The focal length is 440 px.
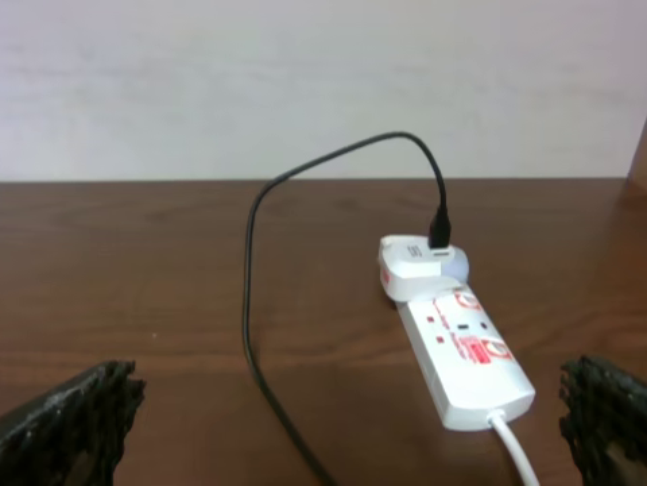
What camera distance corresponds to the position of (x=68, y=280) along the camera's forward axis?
40.9 cm

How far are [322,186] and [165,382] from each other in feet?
1.149

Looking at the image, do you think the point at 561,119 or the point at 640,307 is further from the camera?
the point at 561,119

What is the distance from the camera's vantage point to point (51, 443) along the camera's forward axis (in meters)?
0.075

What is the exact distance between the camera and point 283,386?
0.302 metres

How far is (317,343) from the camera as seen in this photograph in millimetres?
338

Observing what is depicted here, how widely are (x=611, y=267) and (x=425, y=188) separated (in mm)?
243

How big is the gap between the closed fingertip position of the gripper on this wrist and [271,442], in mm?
195

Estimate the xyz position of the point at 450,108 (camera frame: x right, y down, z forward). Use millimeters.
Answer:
(176, -185, 594)

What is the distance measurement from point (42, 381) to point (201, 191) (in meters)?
0.316

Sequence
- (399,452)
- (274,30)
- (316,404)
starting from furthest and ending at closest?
(274,30) > (316,404) > (399,452)

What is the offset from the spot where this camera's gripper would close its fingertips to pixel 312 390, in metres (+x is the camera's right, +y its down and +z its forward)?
(-0.011, 0.066, 0.205)

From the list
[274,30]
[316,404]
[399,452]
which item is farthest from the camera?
[274,30]

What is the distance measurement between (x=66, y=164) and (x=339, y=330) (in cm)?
45.1

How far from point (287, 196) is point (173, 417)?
0.334m

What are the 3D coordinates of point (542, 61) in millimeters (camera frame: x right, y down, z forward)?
(295, -244, 572)

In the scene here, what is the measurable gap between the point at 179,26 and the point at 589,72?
542 millimetres

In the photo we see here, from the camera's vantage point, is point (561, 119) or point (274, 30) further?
point (561, 119)

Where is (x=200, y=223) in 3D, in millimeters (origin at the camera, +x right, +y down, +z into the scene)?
(-139, -22, 503)

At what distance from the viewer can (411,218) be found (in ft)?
1.687

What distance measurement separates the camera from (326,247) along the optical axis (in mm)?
457

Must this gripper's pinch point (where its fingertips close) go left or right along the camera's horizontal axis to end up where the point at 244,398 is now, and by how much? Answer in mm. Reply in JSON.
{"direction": "left", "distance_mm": 56}

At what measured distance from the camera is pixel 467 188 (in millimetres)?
593

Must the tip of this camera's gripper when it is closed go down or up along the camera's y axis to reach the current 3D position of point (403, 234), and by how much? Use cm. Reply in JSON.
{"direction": "up", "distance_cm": 4.4}

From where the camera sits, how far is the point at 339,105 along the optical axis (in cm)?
57.9

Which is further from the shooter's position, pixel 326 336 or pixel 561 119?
pixel 561 119

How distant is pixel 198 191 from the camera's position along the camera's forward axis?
1.890 ft
